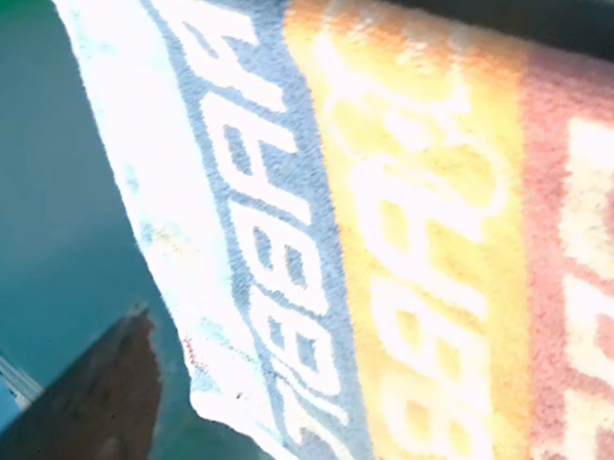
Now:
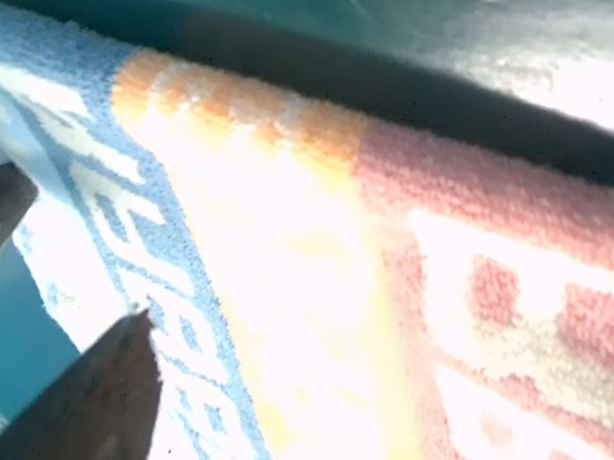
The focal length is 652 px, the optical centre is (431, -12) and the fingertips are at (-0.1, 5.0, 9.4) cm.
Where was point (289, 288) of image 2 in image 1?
[426, 203]
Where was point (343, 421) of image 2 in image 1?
[458, 338]
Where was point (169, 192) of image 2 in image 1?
[310, 119]
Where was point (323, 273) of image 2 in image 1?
[466, 185]
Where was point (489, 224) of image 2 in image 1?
out of view
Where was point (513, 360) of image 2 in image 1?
out of view
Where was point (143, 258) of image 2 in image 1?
[262, 189]
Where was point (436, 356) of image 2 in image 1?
[567, 266]
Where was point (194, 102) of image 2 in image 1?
[368, 24]
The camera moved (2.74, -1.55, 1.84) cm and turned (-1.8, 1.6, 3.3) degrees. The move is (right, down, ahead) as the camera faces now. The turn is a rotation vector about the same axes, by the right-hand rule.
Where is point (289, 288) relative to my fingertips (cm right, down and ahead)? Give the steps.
Match in image 1: (426, 203)
Lens distortion: small
With the camera's turn undone = (426, 203) rotated by (1.8, -1.6, -3.3) degrees = (420, 181)
Shift in x = 420 - 289 = 131 px
Pixels from centre = 420 - 431 = -11 px
Depth = (focal length × move right - pixels from centre × move ahead) / shift = (652 × 2.74 - (-11) × 1.84) / 131 = (1786.48 - (-20.24)) / 131 = 1806.72 / 131 = 13.8 cm
Right of the camera ≈ -3.0 cm
Down from the camera ≈ 6.0 cm
From the fingertips = (right, down, depth) - fingertips = (-3.0, 6.0, 13.8) - (-0.1, 5.0, 9.4) = (-2.9, 1.0, 4.4) cm
Is that point where the fingertips would close? no
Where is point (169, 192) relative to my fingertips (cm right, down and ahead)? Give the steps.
Match in image 1: (310, 119)
Lens distortion: small
With the camera's turn undone = (310, 119) rotated by (1.8, -1.6, -3.3) degrees = (299, 106)
Shift in x = 299 - 169 = 130 px
Pixels from centre = 299 - 431 = -132 px
Depth = (focal length × move right - pixels from centre × move ahead) / shift = (652 × 2.74 - (-132) × 1.84) / 130 = (1786.48 - (-242.88)) / 130 = 2029.36 / 130 = 15.6 cm
Right of the camera ≈ -6.3 cm
Down from the camera ≈ 4.6 cm
From the fingertips = (right, down, depth) - fingertips = (-6.3, 4.6, 15.6) - (-0.1, 5.0, 9.4) = (-6.2, -0.4, 6.2) cm
Is that point where the fingertips would close? no
